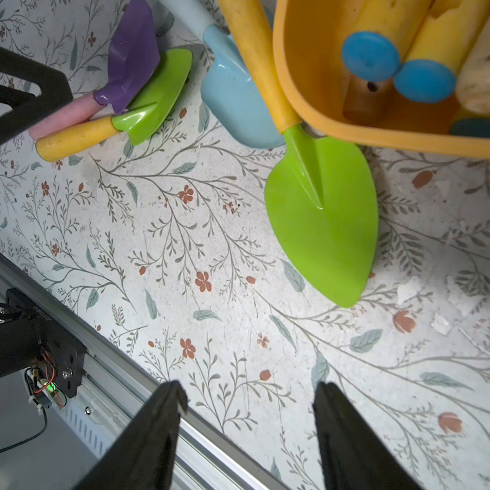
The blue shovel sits 8 inches from the gripper's fingertips.
